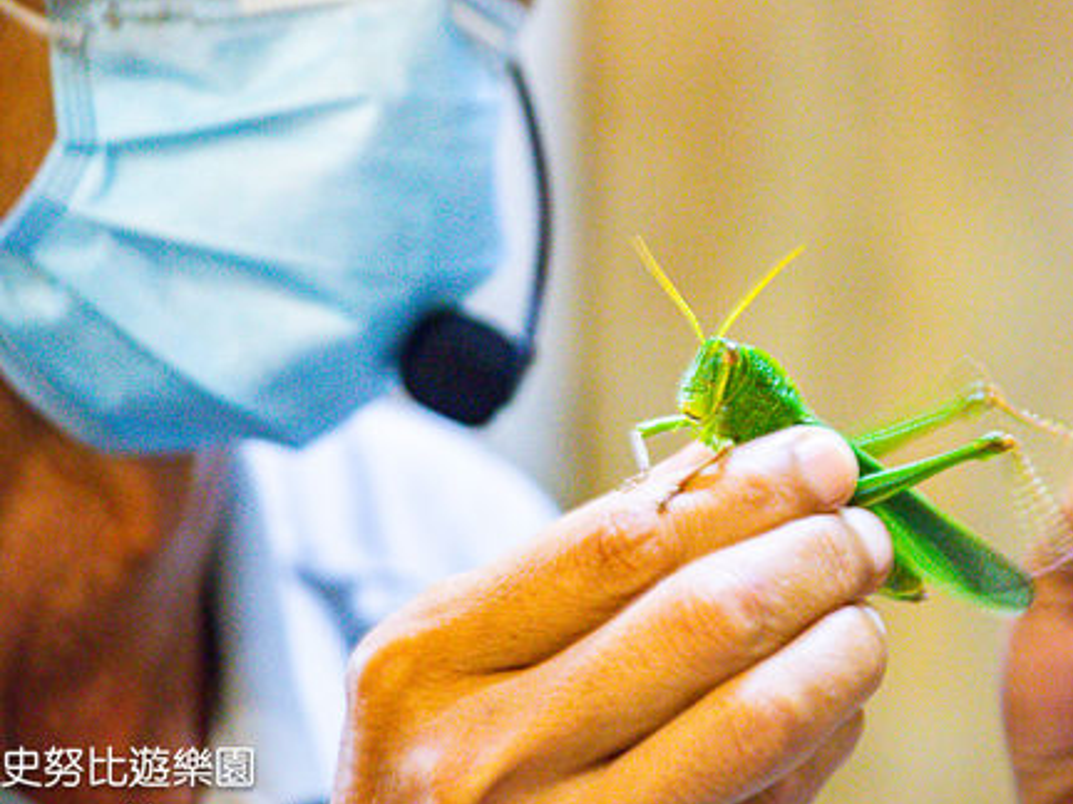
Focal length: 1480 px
Q1. Depth estimate for the green grasshopper near x=910, y=517, please.
A1. The green grasshopper near x=910, y=517 sits about 10.2 inches away.

Q2. Find the distance between point x=465, y=209 and the camera.
A2. 14.6 inches from the camera.

Q3. Based on this photo, what's the distance between point x=465, y=209 and the green grasshopper near x=910, y=517?
A3. Somewhere around 6.5 inches.

Q4. Where along the depth axis is point x=371, y=373, counting from the camera?
A4. Maybe 14.5 inches.

Q5. How far is point x=21, y=428 from me, looking through this camera?
A5. Approximately 13.8 inches.

Q6. Point x=987, y=234 is how far from the camera?
A6. 13.1 inches from the camera.

Q7. What is the Euclidean distance between point x=371, y=373 and point x=987, y=234?
A7. 6.1 inches or so.

